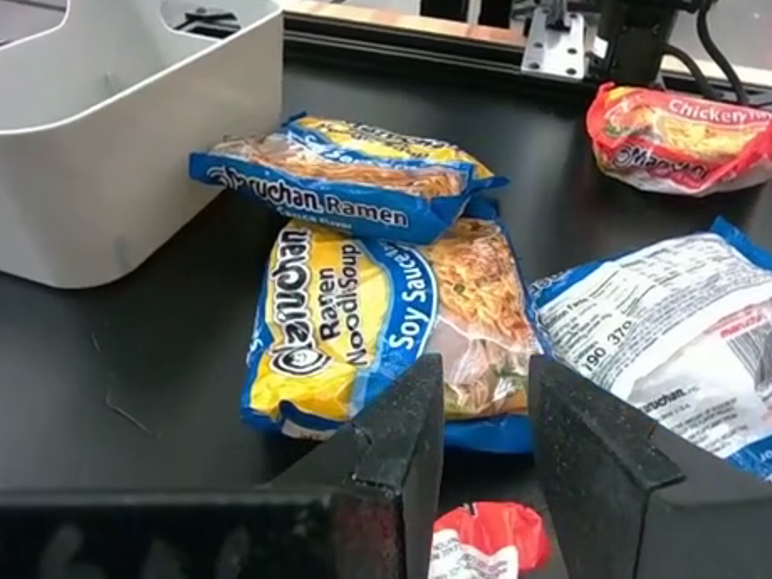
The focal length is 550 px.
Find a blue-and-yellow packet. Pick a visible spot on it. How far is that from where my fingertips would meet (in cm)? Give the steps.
Where the fingertips would meet: pixel (488, 377), depth ≈ 11.0 cm
Blue-and-yellow packet: pixel (353, 177), depth ≈ 24.3 cm
Forward = object depth − fingertip depth = 24.3 − 11.0 = 13.3 cm
Right of the fingertips ≈ -4.8 cm
Down from the fingertips ≈ -6.6 cm
Distance = √(forward² + right² + down²) = √(13.3² + (-4.8)² + (-6.6)²) = 15.6 cm
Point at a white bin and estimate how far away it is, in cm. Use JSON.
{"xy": [51, 128], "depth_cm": 18.8}
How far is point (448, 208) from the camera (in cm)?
23.0
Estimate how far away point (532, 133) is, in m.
0.391
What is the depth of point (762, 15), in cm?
365.5
